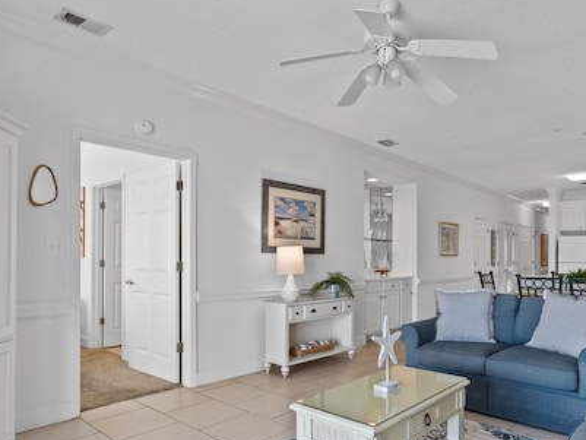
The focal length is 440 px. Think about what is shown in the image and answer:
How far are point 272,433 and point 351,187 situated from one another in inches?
137

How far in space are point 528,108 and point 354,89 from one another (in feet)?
7.59

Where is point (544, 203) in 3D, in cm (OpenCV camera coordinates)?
(644, -40, 1105)

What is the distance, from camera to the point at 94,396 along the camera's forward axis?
370cm

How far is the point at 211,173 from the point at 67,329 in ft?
5.87

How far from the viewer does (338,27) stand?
2.93 metres

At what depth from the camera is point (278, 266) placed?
4.49 metres

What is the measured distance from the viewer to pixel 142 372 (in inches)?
175

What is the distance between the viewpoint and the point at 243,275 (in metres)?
4.40

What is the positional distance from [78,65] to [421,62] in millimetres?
2544

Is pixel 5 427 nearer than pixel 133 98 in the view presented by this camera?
Yes

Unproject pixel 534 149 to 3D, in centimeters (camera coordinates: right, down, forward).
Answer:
(327, -94, 591)

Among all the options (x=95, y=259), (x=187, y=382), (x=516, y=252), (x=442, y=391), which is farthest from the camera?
(x=516, y=252)

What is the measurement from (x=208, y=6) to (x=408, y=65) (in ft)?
4.17

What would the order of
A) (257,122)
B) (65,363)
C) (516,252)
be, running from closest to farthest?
1. (65,363)
2. (257,122)
3. (516,252)

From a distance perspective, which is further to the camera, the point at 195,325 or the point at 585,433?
the point at 195,325

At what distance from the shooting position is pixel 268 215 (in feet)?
15.2

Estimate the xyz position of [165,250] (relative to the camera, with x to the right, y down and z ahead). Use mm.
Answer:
(-1187, 301, 4219)

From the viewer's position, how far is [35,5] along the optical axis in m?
2.87

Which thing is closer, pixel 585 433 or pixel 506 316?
pixel 585 433

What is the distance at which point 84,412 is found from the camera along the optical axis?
3344 mm

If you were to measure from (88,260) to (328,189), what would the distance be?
10.5 feet

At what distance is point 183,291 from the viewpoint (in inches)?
159
